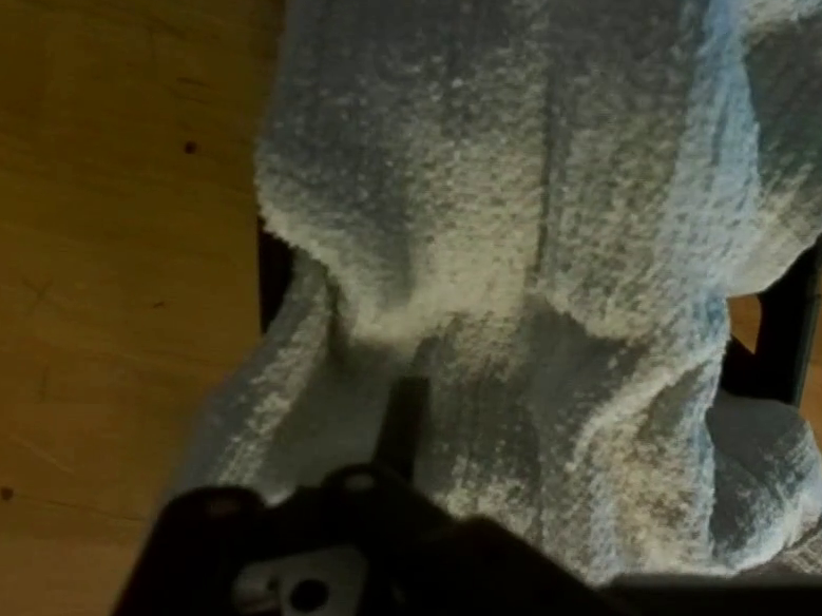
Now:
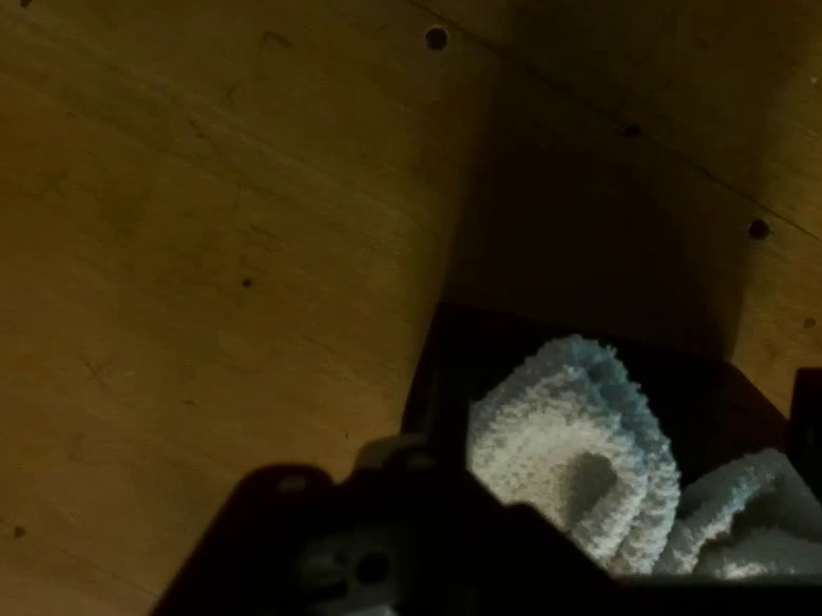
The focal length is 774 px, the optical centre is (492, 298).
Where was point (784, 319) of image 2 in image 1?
hidden
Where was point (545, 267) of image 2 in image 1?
hidden
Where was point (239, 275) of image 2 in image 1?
[177, 141]
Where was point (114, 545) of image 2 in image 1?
[117, 484]
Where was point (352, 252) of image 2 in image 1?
hidden
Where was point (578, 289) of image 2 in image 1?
hidden
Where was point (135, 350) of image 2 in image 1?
[80, 257]
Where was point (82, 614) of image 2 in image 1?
[103, 566]
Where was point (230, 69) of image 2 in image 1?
out of view
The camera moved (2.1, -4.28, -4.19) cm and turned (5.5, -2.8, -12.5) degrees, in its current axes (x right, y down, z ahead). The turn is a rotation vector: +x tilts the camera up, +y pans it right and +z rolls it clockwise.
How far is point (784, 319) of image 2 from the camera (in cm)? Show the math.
Match in image 1: hidden, so can't triangulate
Depth by eye ≈ 34.2 cm
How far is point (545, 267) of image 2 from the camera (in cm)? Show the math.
Match in image 1: hidden, so can't triangulate
Depth by eye ≈ 33.8 cm
